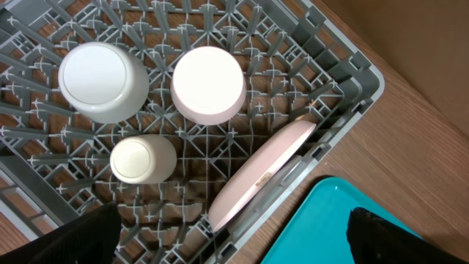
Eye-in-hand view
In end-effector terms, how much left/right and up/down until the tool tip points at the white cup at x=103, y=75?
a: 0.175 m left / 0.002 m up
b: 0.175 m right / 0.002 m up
a: 0.175 m left / 0.002 m up
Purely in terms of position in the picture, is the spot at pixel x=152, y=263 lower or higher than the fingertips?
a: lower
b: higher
a: lower
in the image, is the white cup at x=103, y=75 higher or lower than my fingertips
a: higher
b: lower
a: higher
